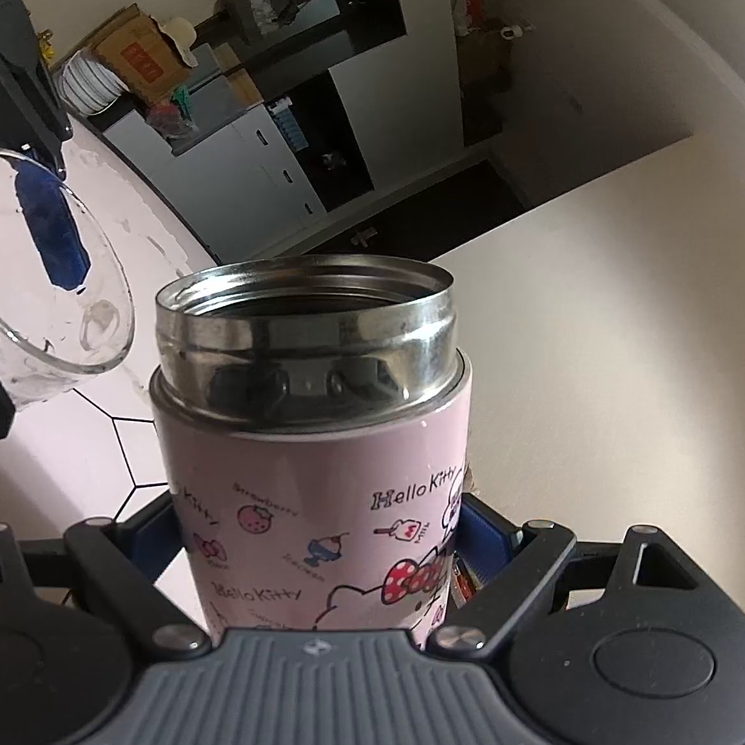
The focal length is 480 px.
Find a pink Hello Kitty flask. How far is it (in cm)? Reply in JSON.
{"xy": [311, 385], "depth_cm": 7.9}
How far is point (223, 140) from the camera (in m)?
1.97
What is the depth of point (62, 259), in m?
0.16
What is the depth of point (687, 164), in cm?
116.2
